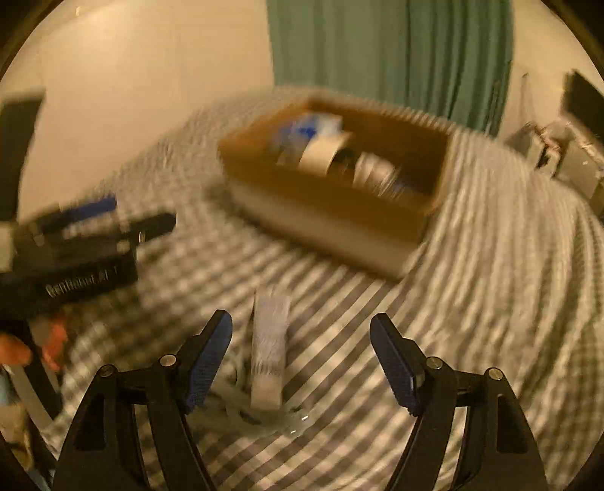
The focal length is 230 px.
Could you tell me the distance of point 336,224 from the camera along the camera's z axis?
17.7 centimetres

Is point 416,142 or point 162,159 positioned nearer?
point 416,142

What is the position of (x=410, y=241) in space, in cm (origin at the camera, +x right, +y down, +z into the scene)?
(7.5, -0.8, 14.8)

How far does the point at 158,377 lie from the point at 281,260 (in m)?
0.182

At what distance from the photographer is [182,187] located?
31.1 cm

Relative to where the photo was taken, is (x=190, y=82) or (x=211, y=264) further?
(x=190, y=82)

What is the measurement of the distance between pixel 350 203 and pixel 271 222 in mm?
94

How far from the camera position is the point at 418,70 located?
51.75 inches

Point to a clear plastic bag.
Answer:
(264, 415)

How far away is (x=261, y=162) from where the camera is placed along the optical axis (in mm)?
175

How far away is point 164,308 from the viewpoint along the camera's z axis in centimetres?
18.0

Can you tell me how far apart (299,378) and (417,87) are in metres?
2.221

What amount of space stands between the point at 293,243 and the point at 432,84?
2121mm

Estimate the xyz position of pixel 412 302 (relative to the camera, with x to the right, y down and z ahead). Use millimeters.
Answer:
(100, 44, 190)

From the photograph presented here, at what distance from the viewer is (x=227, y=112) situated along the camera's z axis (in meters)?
0.441

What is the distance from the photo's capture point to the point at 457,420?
111mm

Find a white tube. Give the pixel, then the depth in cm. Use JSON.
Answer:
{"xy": [269, 343], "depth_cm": 17.1}

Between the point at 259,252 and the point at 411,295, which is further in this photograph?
the point at 259,252

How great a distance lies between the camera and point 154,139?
47.1 cm
